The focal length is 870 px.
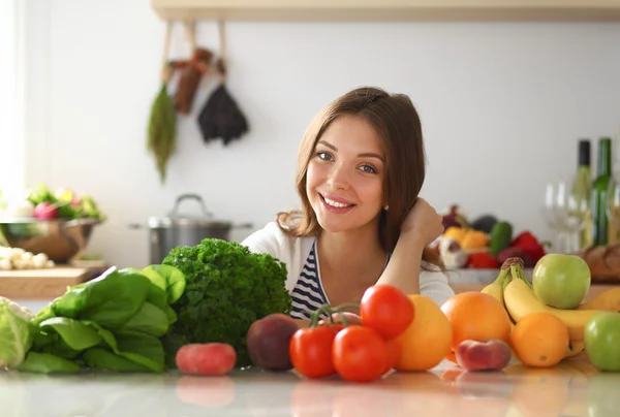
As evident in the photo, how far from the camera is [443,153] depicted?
326 cm

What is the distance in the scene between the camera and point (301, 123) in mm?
3232

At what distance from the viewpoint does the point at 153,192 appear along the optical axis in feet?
10.6

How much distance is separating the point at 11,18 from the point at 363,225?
2.01m

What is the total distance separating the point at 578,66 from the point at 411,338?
260 centimetres

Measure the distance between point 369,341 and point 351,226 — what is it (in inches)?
27.2

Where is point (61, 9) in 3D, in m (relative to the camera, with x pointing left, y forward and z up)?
(0.92, 3.22, 0.73)

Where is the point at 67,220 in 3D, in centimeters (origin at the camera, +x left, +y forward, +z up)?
(76, 273, -4)

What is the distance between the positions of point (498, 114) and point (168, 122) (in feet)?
4.01

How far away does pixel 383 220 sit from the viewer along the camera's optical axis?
172cm

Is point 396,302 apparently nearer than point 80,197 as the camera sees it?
Yes

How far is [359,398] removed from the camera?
0.78 metres

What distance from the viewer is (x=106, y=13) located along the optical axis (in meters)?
3.22

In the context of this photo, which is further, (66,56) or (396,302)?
(66,56)

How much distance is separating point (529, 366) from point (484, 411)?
0.28m

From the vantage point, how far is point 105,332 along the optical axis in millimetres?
877

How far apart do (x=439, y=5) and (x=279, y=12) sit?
555 mm

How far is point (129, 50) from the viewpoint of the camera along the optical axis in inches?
127

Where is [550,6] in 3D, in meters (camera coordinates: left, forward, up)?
(-0.82, 3.00, 0.69)

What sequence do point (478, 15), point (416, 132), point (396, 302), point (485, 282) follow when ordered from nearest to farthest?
point (396, 302) → point (416, 132) → point (485, 282) → point (478, 15)

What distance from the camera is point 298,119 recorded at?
10.6 ft

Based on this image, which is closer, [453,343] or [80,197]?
[453,343]

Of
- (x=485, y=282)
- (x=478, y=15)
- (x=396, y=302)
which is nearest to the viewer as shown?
(x=396, y=302)
